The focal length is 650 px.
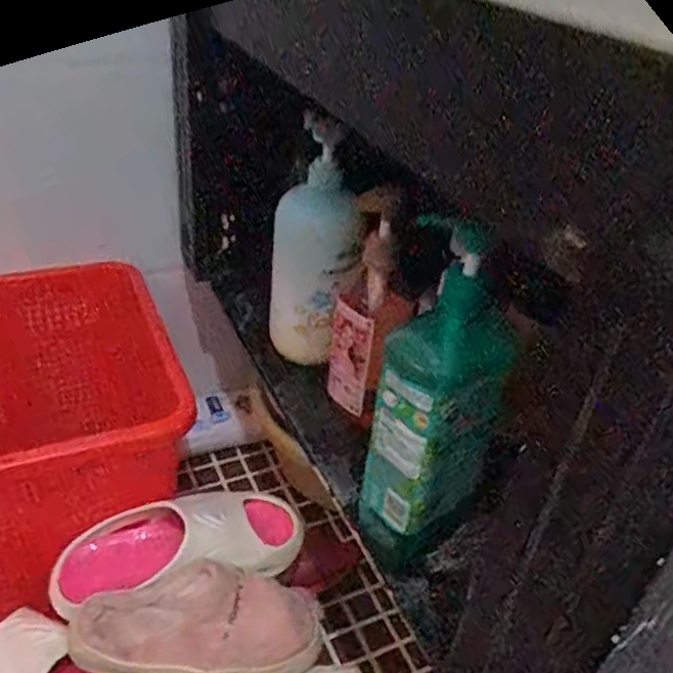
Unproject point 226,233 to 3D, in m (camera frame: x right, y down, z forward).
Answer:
(-0.148, -0.139, 0.881)

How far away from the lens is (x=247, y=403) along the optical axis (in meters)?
1.103

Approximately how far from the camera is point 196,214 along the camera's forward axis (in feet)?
2.687

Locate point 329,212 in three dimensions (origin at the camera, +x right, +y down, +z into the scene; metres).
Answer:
(-0.007, -0.126, 0.660)

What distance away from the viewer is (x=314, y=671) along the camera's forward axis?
2.126 feet

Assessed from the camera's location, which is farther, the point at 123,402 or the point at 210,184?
the point at 210,184

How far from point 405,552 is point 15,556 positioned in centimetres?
47.1

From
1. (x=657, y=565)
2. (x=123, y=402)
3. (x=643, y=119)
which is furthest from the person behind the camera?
(x=123, y=402)

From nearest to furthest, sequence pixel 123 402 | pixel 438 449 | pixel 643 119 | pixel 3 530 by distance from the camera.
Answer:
pixel 643 119
pixel 438 449
pixel 123 402
pixel 3 530

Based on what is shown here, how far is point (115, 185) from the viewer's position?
0.691 meters

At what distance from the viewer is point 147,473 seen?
711 millimetres

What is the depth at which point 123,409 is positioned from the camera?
63.6 cm

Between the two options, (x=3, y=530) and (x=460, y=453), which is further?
(x=3, y=530)

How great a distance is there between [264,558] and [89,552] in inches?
7.97

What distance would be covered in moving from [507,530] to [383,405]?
0.507 ft

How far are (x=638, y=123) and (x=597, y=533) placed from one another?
1.055 feet

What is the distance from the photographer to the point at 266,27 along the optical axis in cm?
48.5

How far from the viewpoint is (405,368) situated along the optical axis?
45.8cm

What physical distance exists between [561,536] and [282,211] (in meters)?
0.410

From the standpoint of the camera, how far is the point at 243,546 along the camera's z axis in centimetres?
69.2

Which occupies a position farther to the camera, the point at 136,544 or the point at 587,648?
the point at 136,544

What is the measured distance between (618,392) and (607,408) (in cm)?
1.5

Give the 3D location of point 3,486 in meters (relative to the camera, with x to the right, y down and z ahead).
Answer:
(-0.331, 0.149, 0.649)
